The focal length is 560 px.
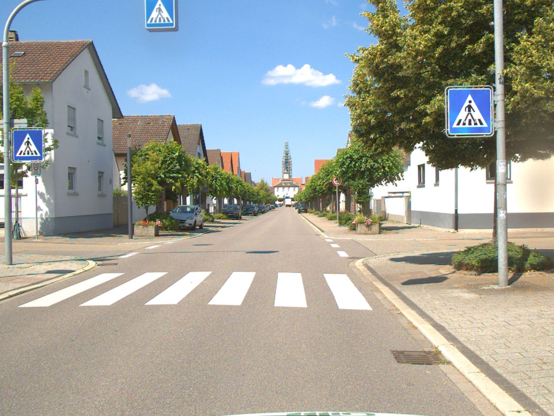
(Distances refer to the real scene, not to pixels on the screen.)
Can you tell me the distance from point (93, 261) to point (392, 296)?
954 centimetres

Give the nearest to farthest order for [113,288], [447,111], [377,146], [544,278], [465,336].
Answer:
[465,336] → [447,111] → [544,278] → [113,288] → [377,146]

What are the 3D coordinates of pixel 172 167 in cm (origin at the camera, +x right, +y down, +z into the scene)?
(-566, -211, 3057)

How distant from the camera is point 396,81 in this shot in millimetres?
11211

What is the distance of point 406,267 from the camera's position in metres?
13.1

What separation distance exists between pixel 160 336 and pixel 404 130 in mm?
7666

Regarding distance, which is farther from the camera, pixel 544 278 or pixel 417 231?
pixel 417 231

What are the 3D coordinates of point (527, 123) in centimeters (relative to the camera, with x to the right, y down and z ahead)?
(459, -147, 1007)

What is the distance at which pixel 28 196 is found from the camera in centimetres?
2584

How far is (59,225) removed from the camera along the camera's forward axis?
86.4 feet

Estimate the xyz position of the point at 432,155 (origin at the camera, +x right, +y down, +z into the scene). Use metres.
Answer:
(3.47, -1.11, 12.38)

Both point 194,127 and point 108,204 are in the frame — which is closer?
point 108,204

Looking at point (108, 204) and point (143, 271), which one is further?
point (108, 204)

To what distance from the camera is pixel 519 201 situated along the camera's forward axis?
979 inches

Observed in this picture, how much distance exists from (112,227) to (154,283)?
2402cm

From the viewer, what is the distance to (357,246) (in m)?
19.8

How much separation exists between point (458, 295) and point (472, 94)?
10.7 feet

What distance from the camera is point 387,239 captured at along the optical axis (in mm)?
23714

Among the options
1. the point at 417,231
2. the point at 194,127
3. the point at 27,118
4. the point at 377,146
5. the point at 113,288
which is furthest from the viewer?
the point at 194,127

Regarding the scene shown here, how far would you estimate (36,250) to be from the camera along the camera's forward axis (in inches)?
756

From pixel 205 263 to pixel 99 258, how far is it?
386 cm

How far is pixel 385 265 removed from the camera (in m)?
13.8

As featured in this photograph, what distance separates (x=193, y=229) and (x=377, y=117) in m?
23.6
